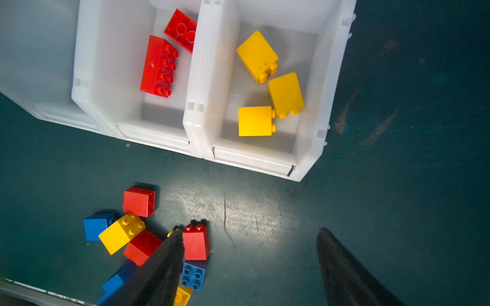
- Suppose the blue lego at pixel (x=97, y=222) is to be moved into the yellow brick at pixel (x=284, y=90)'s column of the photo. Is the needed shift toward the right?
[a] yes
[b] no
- a
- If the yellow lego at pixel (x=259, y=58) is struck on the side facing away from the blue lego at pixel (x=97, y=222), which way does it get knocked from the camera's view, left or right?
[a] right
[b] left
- b
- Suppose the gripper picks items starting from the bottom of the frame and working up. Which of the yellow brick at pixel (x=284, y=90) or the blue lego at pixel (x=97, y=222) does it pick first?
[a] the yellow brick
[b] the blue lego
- b
